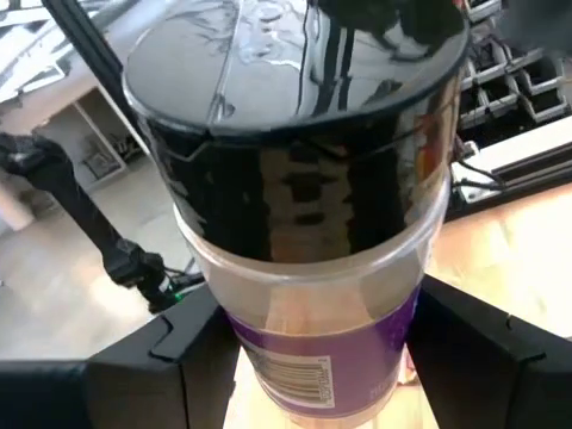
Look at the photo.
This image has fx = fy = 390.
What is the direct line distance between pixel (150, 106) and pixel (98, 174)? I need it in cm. around 578.1cm
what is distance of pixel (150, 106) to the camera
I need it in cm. around 4.7cm
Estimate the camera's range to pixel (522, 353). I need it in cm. around 6.0cm
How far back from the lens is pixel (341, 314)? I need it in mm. around 65mm
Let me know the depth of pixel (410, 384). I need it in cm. around 41.4cm
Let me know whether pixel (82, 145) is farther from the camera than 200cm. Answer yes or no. yes
